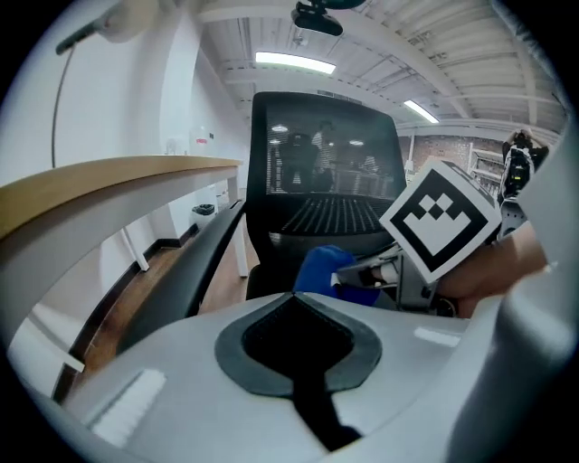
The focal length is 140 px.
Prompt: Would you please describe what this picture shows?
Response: A wide-angle indoor view shows a black mesh-backed office chair beside a wood-edged desk, with a person's arm, a black-and-white marker cube and a blue item on the right.

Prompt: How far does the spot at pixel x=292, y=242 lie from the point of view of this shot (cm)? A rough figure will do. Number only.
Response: 38

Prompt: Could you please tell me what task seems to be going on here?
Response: A person seems to be handling a blue item near an office chair with a device that carries a marker cube, though the exact goal isn't clear.

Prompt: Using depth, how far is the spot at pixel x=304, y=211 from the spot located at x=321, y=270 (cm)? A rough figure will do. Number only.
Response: 18

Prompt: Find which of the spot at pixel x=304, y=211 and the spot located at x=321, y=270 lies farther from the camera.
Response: spot at pixel x=304, y=211

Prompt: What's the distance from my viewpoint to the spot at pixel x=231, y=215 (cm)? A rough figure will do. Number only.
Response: 22

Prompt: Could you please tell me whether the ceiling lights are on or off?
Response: They are on.

